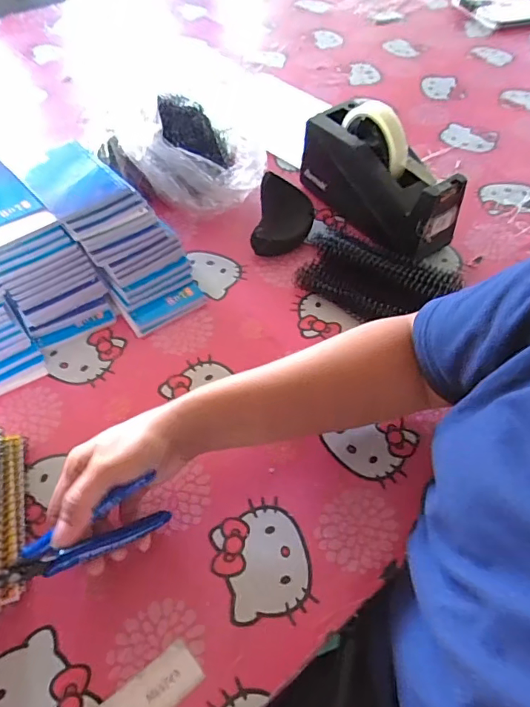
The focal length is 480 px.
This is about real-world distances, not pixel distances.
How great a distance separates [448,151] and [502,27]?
0.492 metres

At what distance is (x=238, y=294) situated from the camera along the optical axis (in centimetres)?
53.5

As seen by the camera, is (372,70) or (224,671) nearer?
(224,671)

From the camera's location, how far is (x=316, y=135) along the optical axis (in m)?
0.563

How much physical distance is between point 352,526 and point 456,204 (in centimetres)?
35.5

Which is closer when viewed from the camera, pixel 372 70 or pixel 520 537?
pixel 520 537

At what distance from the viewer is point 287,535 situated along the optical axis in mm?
382

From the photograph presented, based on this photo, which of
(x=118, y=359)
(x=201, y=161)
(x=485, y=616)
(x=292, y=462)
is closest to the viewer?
(x=485, y=616)

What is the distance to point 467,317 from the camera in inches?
13.06

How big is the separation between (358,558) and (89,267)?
37.0cm

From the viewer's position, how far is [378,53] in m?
0.896

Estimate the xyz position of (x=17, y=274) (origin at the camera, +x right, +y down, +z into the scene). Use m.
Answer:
(-0.238, -0.076, 0.455)

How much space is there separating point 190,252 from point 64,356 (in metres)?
0.194

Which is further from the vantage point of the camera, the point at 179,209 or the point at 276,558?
the point at 179,209

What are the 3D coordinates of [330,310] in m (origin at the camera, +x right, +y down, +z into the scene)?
(0.070, -0.047, 0.522)

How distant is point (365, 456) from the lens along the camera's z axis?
42.6 centimetres

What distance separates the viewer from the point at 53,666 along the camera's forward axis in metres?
0.322

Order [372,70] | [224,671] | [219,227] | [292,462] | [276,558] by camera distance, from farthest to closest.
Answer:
[372,70], [219,227], [292,462], [276,558], [224,671]

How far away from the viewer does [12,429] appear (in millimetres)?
427

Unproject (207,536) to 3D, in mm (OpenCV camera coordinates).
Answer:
(-46, 147, 379)

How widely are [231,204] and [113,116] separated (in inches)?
6.90

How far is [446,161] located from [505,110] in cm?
20.8

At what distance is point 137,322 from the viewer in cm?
49.4
